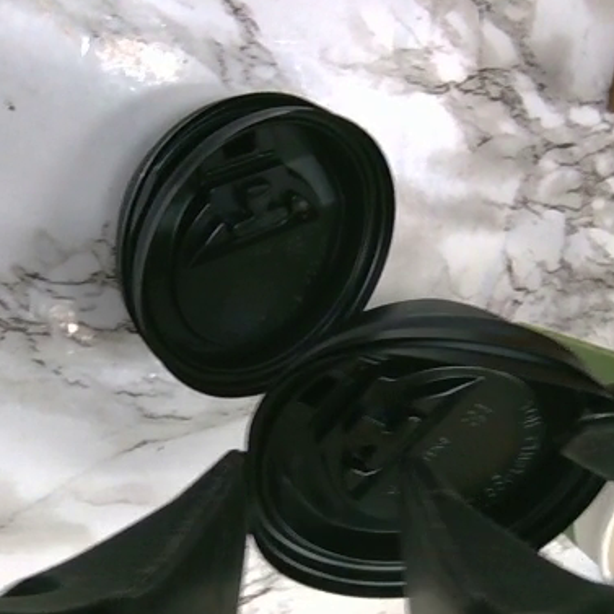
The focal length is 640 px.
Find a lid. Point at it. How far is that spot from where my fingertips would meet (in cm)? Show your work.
Where the fingertips would meet: pixel (325, 464), depth: about 14.9 cm
Lid: pixel (259, 209), depth: about 18.8 cm
Forward = object depth - fingertip depth = 18.8 - 14.9 = 3.9 cm
Right of the fingertips: about -2.1 cm
Down from the fingertips: about -7.0 cm
Straight-line distance = sqrt(forward^2 + right^2 + down^2) = sqrt(3.9^2 + (-2.1)^2 + (-7.0)^2) = 8.3 cm
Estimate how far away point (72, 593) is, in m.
0.069
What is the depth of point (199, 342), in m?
0.201
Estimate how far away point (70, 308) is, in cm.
19.2
